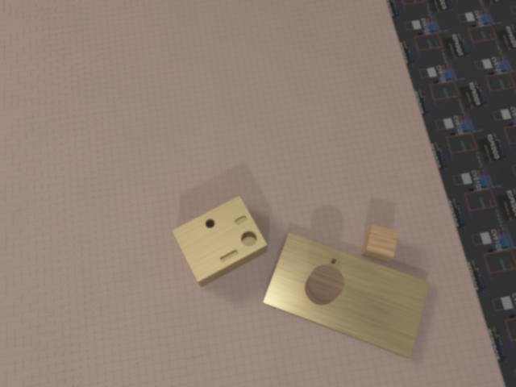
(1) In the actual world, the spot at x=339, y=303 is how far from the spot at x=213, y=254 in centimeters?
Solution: 15.5 cm
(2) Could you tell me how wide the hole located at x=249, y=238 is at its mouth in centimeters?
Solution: 1.8 cm
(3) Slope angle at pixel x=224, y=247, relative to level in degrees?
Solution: 0°
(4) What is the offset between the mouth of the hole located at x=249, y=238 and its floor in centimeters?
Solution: 2.8 cm
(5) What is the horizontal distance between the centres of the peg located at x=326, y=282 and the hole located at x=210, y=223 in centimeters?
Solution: 14.5 cm
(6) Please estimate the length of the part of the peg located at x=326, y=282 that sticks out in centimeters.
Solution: 4.9 cm
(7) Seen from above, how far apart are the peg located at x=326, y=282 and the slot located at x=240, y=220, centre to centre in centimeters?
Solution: 11.8 cm
